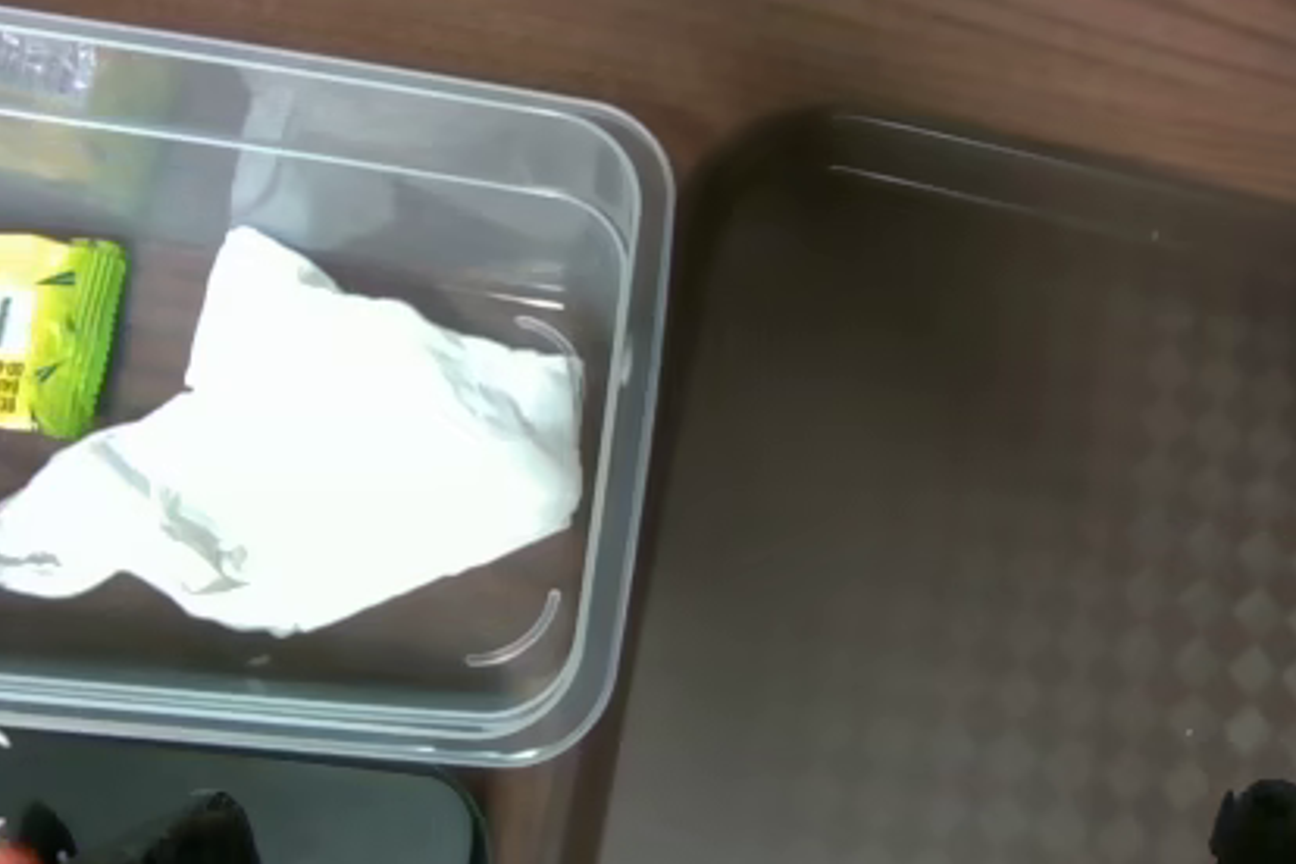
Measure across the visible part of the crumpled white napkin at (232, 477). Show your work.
True size ≈ 10.3 cm
Opposite edges: (213, 621), (265, 237)
Apparent size = √((265 - 213)² + (621 - 237)²) = 388 px
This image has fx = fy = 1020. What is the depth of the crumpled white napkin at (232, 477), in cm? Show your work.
Depth = focal length · true size / apparent size = 1020 · 10.3 / 388 = 27.1 cm
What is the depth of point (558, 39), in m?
0.315
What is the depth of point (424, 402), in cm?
27.0
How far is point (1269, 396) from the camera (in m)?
0.318
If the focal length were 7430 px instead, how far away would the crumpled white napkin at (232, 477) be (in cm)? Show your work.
Depth = focal length · true size / apparent size = 7430 · 10.3 / 388 = 197.2 cm
